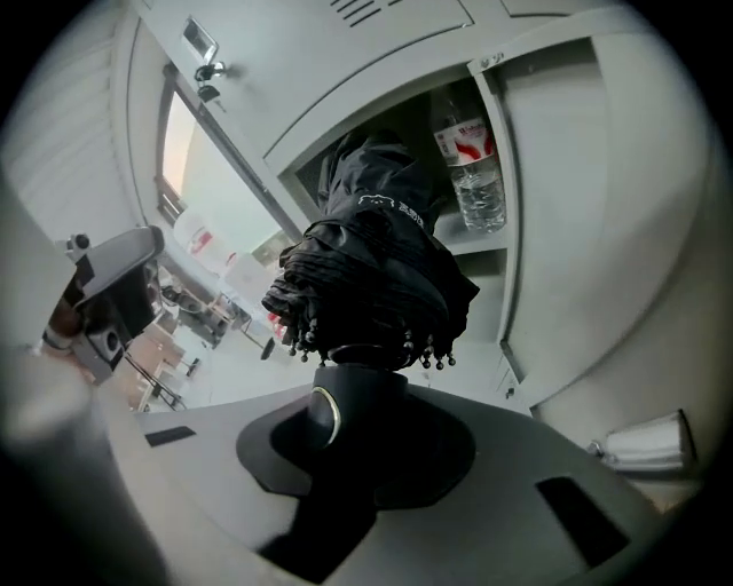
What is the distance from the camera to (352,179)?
0.101m

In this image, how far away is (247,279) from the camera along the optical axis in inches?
43.25

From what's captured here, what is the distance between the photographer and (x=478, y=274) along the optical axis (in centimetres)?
44.4

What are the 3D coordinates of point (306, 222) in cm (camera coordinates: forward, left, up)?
(25.4, 9.4, 11.1)

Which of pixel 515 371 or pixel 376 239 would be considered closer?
pixel 376 239

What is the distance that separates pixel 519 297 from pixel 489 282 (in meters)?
0.243

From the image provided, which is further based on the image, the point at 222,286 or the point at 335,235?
the point at 222,286

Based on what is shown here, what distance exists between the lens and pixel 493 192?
19.0 cm

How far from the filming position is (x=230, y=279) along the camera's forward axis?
1001 millimetres

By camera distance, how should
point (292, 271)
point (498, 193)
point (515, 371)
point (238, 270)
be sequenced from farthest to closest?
point (238, 270)
point (515, 371)
point (498, 193)
point (292, 271)

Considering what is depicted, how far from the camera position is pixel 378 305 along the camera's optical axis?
8.0cm

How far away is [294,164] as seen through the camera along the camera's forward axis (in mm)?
185

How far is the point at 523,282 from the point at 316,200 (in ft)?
1.048

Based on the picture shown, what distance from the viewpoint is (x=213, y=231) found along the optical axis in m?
0.936

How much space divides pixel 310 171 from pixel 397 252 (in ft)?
0.760

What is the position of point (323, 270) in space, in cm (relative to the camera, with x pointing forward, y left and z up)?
(7.7, 1.9, 1.0)

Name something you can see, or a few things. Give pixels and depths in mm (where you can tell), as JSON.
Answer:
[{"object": "water bottle", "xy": [470, 172]}, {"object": "folded canopy", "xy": [372, 269], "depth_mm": 80}]

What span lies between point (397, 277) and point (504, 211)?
25.3 cm
